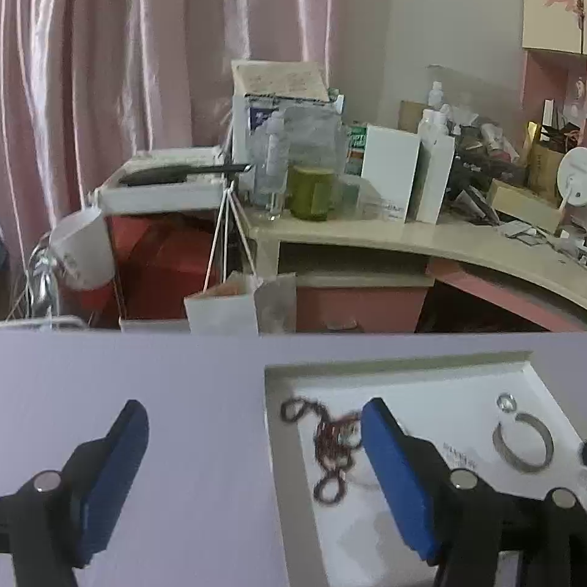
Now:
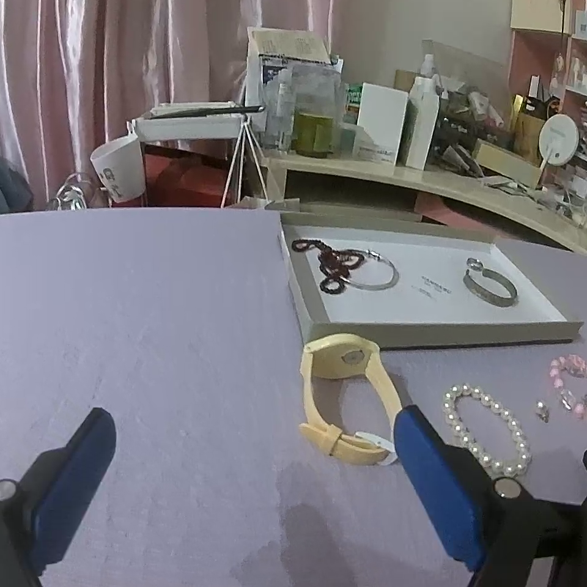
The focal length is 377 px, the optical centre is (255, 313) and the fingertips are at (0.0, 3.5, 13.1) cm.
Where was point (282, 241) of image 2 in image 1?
[267, 410]
